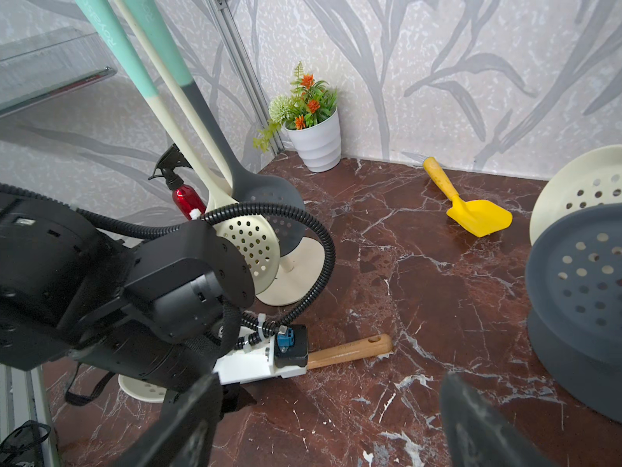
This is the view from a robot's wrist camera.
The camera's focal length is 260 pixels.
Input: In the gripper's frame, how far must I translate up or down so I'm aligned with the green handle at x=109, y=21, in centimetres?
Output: Move the gripper 13.5 cm up.
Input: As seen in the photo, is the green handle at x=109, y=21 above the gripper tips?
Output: Yes.
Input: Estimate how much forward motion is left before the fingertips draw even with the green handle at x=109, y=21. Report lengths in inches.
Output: That'd be 7.4 in.
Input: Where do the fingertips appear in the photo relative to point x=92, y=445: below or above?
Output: The fingertips appear above point x=92, y=445 in the photo.
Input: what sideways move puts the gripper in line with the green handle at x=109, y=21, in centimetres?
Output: Roughly 17.2 cm to the left.
